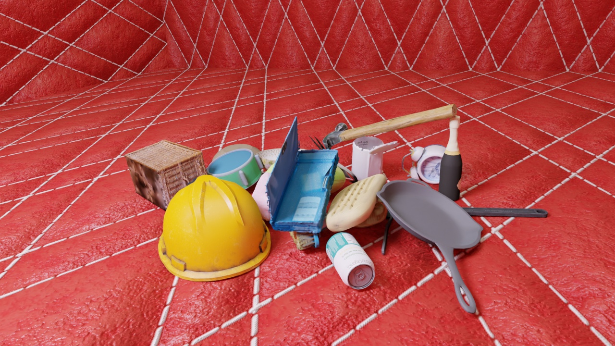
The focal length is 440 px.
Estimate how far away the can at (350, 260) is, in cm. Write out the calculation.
Edges: (333, 235), (367, 286)
Actual size across the line of sight: about 10.0 cm
Size in the image = sqrt((367 - 333)^2 + (286 - 235)^2) = 61 px
Depth = focal length * actual size / size in the image = 440 * 10.0 / 61 = 72.1 cm
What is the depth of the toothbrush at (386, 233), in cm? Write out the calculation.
Edges: (390, 213), (383, 254)
Actual size across the line of sight: about 8.0 cm
Size in the image = sqrt((390 - 383)^2 + (254 - 213)^2) = 42 px
Depth = focal length * actual size / size in the image = 440 * 8.0 / 42 = 83.8 cm
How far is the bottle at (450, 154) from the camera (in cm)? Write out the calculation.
Edges: (456, 115), (448, 198)
Actual size across the line of sight: about 17.7 cm
Size in the image = sqrt((456 - 448)^2 + (198 - 115)^2) = 83 px
Depth = focal length * actual size / size in the image = 440 * 17.7 / 83 = 93.8 cm
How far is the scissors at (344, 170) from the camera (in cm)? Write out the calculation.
Edges: (314, 137), (354, 182)
Actual size across the line of sight: about 14.5 cm
Size in the image = sqrt((354 - 314)^2 + (182 - 137)^2) = 60 px
Depth = focal length * actual size / size in the image = 440 * 14.5 / 60 = 106.3 cm
